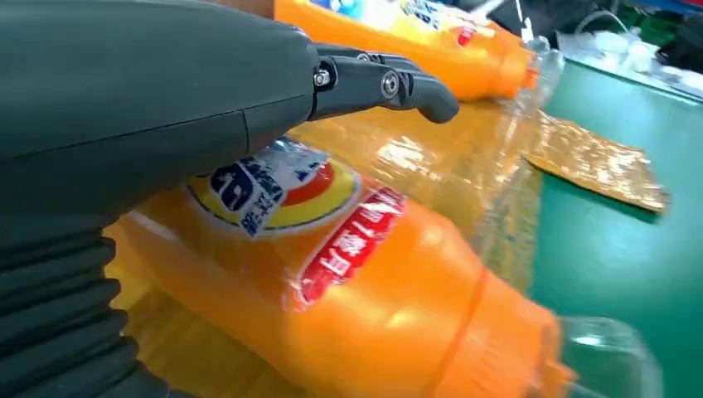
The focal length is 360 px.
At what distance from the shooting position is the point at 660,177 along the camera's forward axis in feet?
0.957

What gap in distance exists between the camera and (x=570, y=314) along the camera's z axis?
0.183 meters

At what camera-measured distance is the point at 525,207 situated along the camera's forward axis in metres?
0.238

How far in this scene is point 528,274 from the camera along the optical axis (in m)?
0.196

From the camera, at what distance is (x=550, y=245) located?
21.6cm

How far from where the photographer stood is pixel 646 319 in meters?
0.186

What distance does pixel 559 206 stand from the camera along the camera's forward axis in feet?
0.804

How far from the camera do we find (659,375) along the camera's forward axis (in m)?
0.164

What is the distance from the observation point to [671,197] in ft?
0.893
